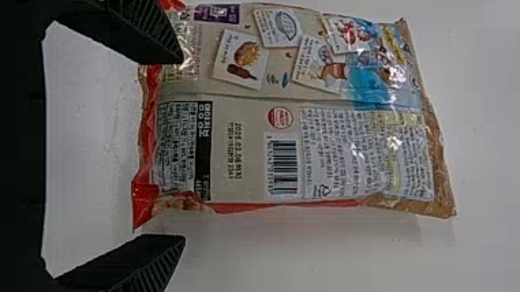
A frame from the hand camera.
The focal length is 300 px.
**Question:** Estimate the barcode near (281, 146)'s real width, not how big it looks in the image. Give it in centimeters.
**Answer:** 1.8 cm

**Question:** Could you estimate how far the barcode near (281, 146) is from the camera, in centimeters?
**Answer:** 17.6 cm

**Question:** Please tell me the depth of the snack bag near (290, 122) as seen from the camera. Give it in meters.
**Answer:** 0.183 m

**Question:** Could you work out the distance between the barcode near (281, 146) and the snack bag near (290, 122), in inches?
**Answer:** 0.7 in

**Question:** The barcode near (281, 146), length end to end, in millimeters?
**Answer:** 35 mm

